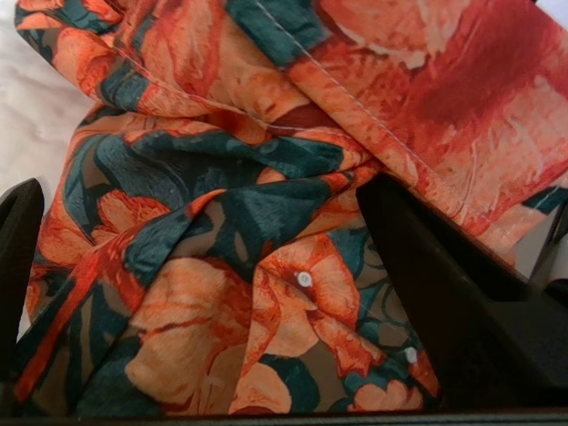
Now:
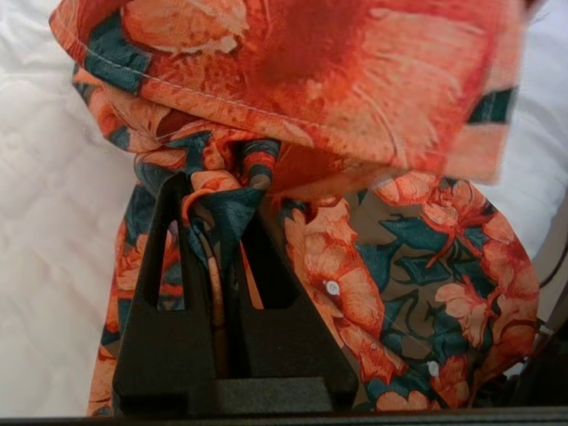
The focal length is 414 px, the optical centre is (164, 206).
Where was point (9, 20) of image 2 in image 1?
out of view
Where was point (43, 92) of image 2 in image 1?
out of view
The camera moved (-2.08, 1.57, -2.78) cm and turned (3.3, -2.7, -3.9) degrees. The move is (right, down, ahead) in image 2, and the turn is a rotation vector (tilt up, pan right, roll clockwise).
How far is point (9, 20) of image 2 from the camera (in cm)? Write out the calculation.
Same point in image 1: out of view, so can't triangulate
Estimated depth ≈ 42.9 cm
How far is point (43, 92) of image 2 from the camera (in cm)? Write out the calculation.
Same point in image 1: out of view, so can't triangulate
Estimated depth ≈ 40.6 cm
